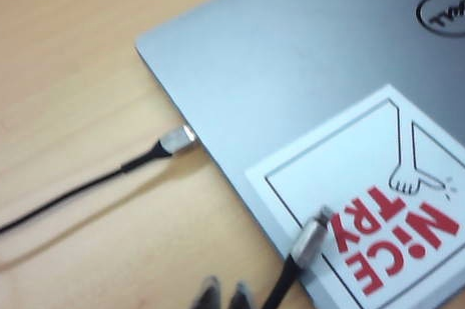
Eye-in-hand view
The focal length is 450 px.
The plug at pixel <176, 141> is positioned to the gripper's left.
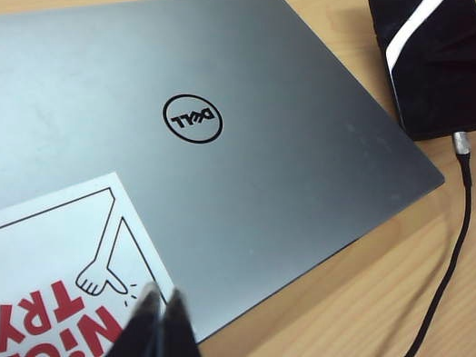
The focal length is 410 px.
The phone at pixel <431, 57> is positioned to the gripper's right.
